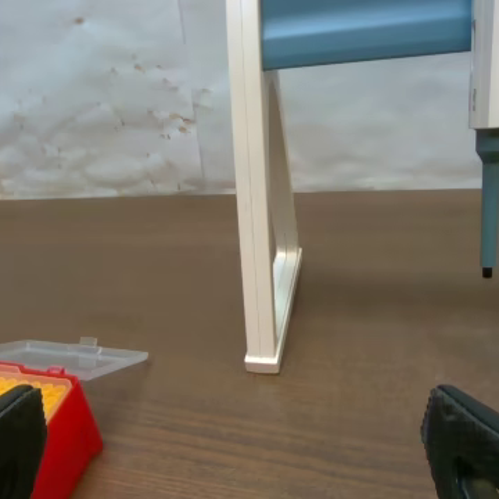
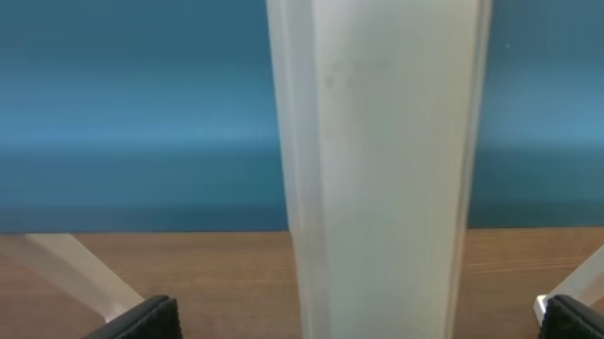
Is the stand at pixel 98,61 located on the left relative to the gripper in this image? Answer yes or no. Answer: Yes.
